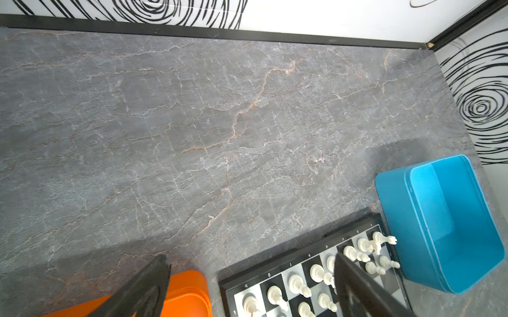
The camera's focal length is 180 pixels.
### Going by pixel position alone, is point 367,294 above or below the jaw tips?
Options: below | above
below

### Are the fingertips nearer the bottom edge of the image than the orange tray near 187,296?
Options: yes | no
no

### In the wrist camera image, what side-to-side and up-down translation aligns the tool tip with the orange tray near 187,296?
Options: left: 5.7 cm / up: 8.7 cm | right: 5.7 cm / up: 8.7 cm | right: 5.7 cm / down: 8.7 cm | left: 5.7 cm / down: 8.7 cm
left: 5.7 cm / down: 8.7 cm

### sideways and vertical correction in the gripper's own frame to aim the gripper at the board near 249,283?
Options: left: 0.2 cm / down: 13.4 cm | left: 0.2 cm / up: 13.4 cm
left: 0.2 cm / down: 13.4 cm

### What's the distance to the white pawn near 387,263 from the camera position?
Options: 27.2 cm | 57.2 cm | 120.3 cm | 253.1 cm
27.2 cm

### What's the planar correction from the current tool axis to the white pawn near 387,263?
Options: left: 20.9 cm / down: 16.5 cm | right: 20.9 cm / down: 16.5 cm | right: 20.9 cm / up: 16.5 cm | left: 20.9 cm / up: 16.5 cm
right: 20.9 cm / down: 16.5 cm

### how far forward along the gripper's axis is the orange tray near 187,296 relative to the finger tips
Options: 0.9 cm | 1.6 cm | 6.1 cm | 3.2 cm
3.2 cm

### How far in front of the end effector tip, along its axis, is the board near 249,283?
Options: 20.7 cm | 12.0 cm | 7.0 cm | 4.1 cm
7.0 cm

